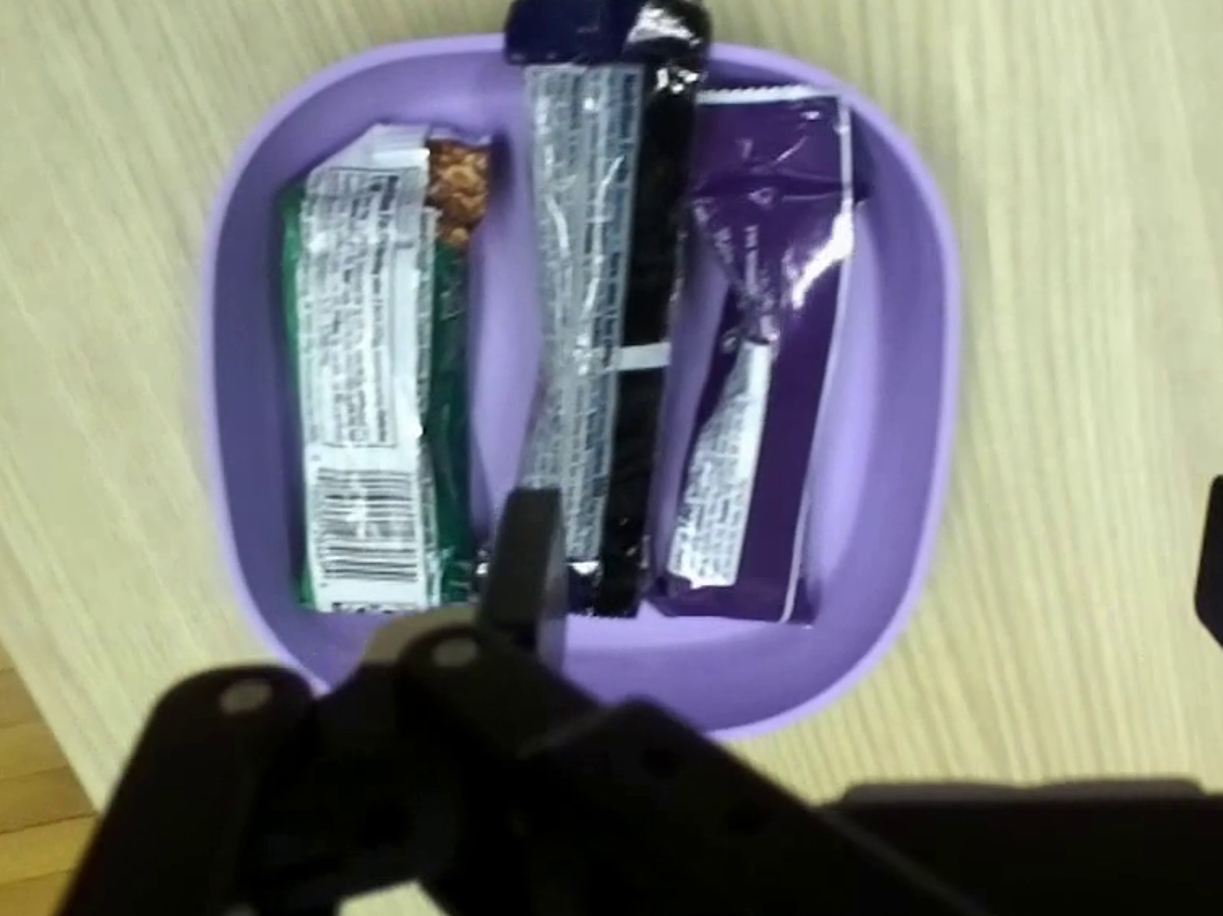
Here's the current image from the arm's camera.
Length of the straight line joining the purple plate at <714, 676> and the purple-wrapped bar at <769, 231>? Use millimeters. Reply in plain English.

Measured in 3D, the distance from the purple plate at <714, 676> to the purple-wrapped bar at <769, 231> is 134 millimeters.

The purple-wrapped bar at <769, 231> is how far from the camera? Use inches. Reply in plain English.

The depth of the purple-wrapped bar at <769, 231> is 10.7 inches.

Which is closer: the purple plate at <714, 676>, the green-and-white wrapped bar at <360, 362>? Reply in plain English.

For the purple plate at <714, 676> versus the green-and-white wrapped bar at <360, 362>, closer to the camera is the green-and-white wrapped bar.

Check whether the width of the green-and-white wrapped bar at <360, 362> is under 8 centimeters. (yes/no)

Yes

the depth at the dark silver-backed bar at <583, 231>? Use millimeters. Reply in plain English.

From the lens, the dark silver-backed bar at <583, 231> is about 269 millimeters away.

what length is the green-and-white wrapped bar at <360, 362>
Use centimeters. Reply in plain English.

The true length of the green-and-white wrapped bar at <360, 362>, not its pixel size, is 12.5 centimeters.

